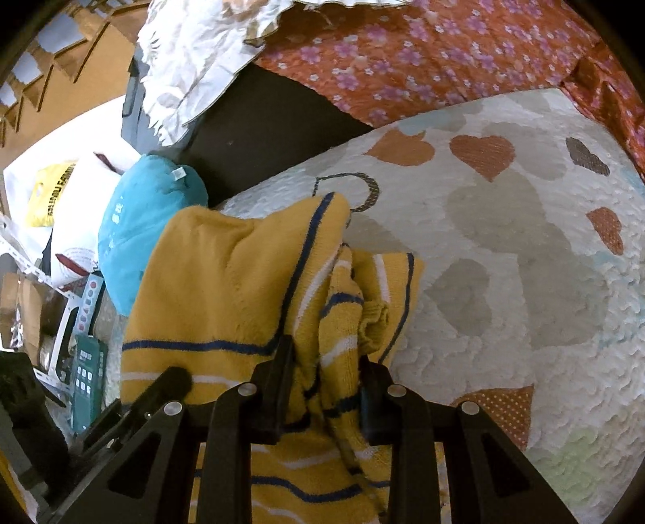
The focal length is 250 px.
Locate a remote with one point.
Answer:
(84,382)

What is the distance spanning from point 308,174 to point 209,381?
36.0cm

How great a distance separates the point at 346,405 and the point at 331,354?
2.2 cm

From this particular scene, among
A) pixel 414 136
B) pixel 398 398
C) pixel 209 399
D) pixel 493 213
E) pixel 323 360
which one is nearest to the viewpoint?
pixel 398 398

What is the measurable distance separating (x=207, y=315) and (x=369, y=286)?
9.8 centimetres

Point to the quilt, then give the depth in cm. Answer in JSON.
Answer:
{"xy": [524, 250], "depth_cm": 17.7}

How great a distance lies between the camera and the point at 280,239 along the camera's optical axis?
0.135 m

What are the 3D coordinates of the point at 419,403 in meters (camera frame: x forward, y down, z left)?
(0.068, 0.041, -0.032)

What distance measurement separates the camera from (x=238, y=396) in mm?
73

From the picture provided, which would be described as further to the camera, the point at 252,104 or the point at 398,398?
the point at 252,104

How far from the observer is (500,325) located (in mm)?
168

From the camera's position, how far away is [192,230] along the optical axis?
172mm

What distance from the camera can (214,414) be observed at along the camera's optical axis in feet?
0.207

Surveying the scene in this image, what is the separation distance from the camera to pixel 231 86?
311 millimetres

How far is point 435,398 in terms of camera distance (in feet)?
0.550

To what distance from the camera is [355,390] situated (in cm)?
8.7

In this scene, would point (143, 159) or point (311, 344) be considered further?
point (143, 159)

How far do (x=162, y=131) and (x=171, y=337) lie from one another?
0.348 meters

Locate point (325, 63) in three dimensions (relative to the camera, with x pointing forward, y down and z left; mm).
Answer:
(276, -329, -11)
